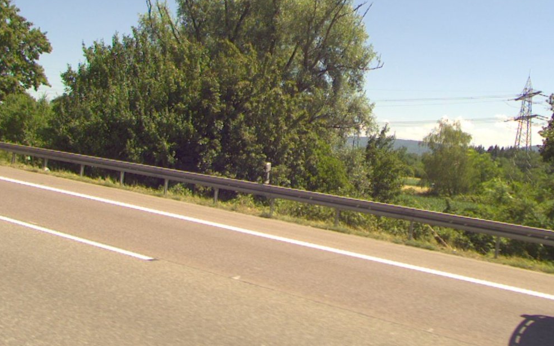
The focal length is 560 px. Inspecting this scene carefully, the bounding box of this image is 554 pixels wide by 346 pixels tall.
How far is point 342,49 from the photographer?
27.5m

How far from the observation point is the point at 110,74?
24012 millimetres

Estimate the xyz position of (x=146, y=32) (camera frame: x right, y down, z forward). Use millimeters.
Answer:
(-5875, -6088, 25044)

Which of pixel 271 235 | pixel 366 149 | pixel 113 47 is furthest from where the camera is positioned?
pixel 366 149

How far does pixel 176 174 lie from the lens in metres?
16.9

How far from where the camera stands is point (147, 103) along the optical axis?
20.8 m

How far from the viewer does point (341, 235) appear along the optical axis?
1279 cm

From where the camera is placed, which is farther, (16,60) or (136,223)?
(16,60)

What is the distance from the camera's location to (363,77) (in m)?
26.2

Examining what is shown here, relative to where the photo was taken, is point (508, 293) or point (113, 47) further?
point (113, 47)

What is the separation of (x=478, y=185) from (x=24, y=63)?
97.3 feet

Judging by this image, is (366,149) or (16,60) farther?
(16,60)

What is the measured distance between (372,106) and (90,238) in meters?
22.7

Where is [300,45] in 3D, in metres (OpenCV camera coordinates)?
(1.21, -6.20, 27.96)

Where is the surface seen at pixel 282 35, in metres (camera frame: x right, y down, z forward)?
(0.25, -6.33, 26.50)

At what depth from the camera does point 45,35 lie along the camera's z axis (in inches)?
1397

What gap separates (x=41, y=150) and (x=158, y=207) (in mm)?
8763

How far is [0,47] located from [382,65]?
23082 mm

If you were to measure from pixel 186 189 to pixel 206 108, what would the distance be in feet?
9.98

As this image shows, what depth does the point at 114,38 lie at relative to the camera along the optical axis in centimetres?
2479

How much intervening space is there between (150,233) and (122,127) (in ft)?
40.3

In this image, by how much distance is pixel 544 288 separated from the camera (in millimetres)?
9108

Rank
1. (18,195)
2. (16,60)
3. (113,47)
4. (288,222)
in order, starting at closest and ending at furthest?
1. (18,195)
2. (288,222)
3. (113,47)
4. (16,60)
